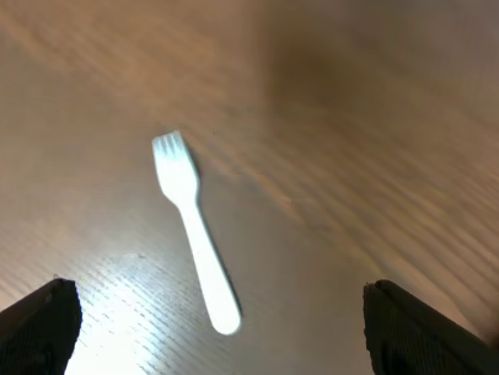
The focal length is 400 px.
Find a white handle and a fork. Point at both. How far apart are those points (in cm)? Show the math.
White handle: at (216, 289), depth ≈ 31.5 cm
Fork: at (178, 178), depth ≈ 32.0 cm
Difference in the image plane ≈ 9.2 cm
Depth difference = 32.0 − 31.5 = 0.5 cm
Distance = √(difference in the image plane² + depth difference²) = √(9.2² + 0.5²) = 9.2 cm
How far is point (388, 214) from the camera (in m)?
0.317
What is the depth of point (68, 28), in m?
0.331
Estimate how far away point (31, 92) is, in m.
0.329
